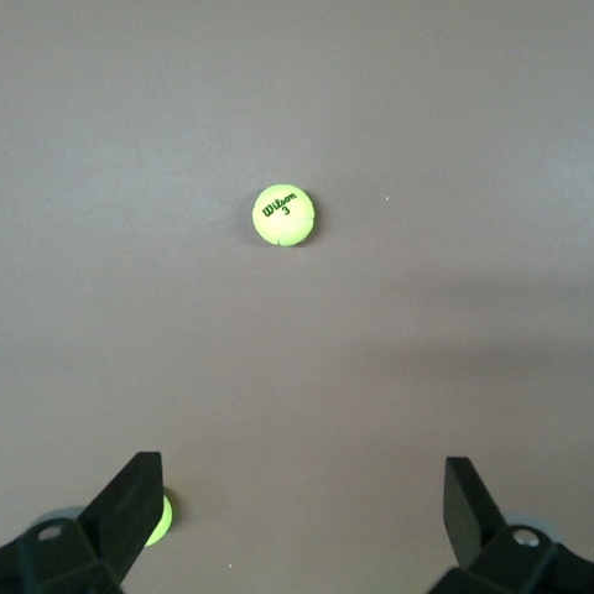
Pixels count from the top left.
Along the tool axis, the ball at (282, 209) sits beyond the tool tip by 366 millimeters.
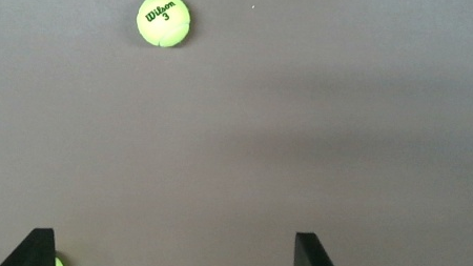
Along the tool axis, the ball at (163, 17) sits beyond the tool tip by 358 millimeters.
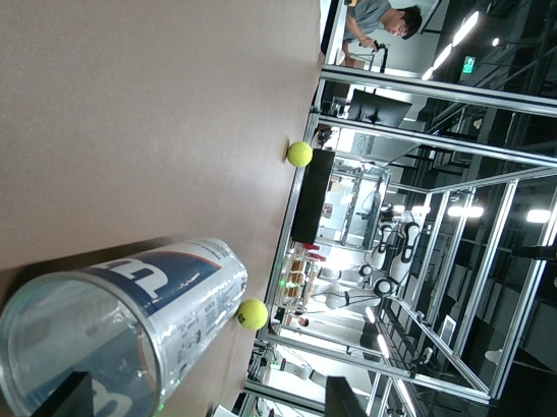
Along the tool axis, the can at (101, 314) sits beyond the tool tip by 43 millimeters.
